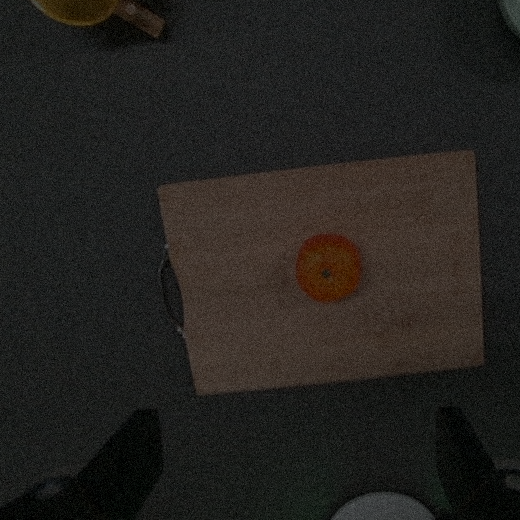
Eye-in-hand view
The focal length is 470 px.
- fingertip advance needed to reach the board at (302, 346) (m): 0.356
